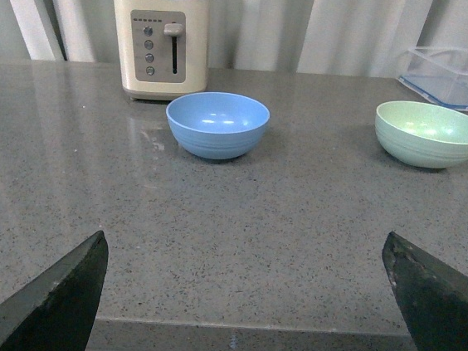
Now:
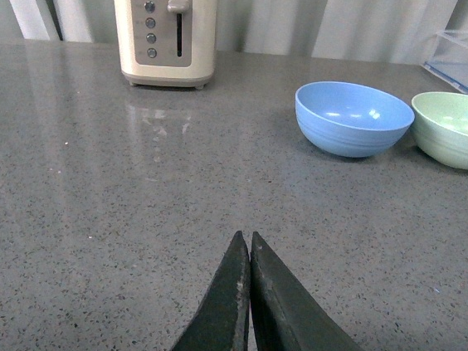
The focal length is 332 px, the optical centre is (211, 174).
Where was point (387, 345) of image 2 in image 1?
[347, 303]
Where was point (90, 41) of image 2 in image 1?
[92, 60]
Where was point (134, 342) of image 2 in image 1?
[139, 303]
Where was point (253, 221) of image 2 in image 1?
[239, 212]
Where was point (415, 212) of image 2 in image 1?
[379, 203]
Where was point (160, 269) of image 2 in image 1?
[160, 249]
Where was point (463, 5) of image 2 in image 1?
[431, 25]
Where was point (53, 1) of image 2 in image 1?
[58, 25]
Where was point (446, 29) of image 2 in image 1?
[417, 46]
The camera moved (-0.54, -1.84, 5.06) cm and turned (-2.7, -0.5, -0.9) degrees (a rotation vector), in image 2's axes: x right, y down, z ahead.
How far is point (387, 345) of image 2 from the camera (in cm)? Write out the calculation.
In image 1: (347, 303)
Lens distortion: small
Corrected for the turn = (347, 303) rotated by (2.7, 0.5, 0.9) degrees = (346, 288)
Shift in y = 288 − 345 = -57 px
Pixels from centre = 288 − 174 = 114 px
Depth = (focal length × move down − pixels from centre × move ahead) ÷ shift = (332 × (-1.84) − 114 × 5.06) ÷ (-57) = (-610.88 − 576.84) ÷ (-57) = -1187.72 ÷ (-57) = 20.8 cm
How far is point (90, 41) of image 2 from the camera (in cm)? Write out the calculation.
In image 1: (92, 60)
Lens distortion: small
Corrected for the turn = (92, 60) rotated by (2.7, 0.5, 0.9) degrees = (95, 41)
Shift in x = 95 − 90 = 5 px, too small to triangulate
Depth by eye ≈ 75.7 cm
